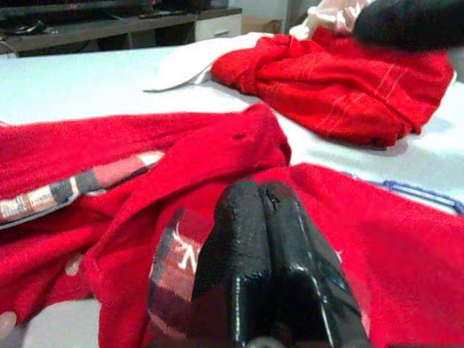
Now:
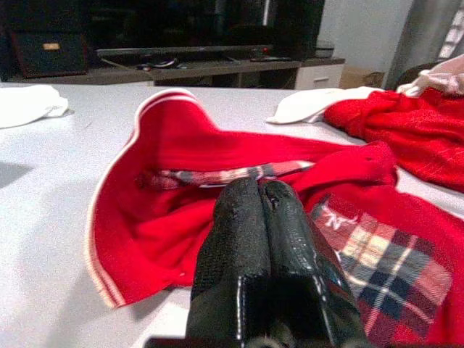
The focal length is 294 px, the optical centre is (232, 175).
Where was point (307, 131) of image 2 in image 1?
[193, 96]
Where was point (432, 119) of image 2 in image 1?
[324, 63]
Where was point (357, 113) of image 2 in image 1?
[246, 65]
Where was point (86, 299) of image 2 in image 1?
out of view
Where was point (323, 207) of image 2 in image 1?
[174, 235]
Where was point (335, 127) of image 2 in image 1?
[226, 86]
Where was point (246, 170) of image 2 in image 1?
[48, 189]
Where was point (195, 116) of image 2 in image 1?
out of view
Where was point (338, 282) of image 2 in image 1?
on the gripper
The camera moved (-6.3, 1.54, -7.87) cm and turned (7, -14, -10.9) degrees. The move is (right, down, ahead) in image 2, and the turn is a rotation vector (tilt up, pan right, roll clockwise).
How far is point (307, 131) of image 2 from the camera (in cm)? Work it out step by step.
Same point in image 1: (193, 96)
Lens distortion: small
Corrected for the turn = (193, 96) rotated by (-7, 14, 10.9) degrees = (277, 134)
Disparity in x = 277 - 307 = -30 px
Pixels from centre = 277 - 232 = 45 px
Depth = (focal length × move right - pixels from centre × move ahead) / disparity = (294 × (-6.3) - 45 × (-7.87)) / (-30) = (-1852.2 - (-354.15)) / (-30) = -1498.05 / (-30) = 49.9 cm
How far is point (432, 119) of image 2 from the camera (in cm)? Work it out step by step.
Same point in image 1: (324, 63)
Lens distortion: small
Corrected for the turn = (324, 63) rotated by (-7, 14, 10.9) degrees = (424, 119)
Disparity in x = 424 - 432 = -8 px, too small to triangulate
Depth by eye ≈ 40.0 cm
